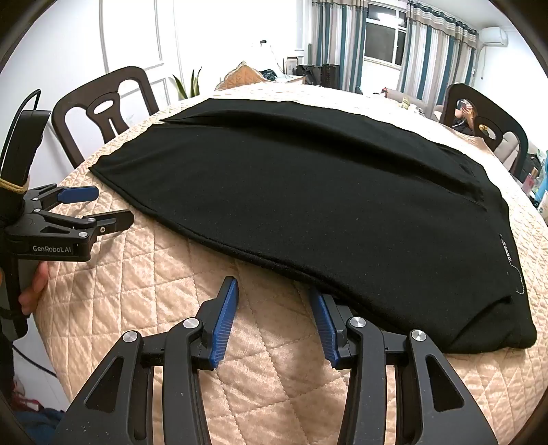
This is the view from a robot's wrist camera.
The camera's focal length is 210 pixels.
Of pixel 405,276 and pixel 372,123, the one in front from the camera's view is pixel 405,276.
Between pixel 116,185 and pixel 408,262, the one more in the foreground is pixel 408,262.
The picture puts pixel 270,383 at a depth of 9.0 cm.
Pixel 251,247 appears at a camera distance of 13.3 cm.
Straight-line distance, pixel 251,247 to pixel 372,123: 26.5 cm.
Measured point to point, pixel 405,276 and pixel 408,262 are 1.1 cm apart.
Going straight from pixel 95,246 to pixel 116,185 covers 9.3 cm.
Measured from the camera, pixel 95,246 is 15.4 cm away.
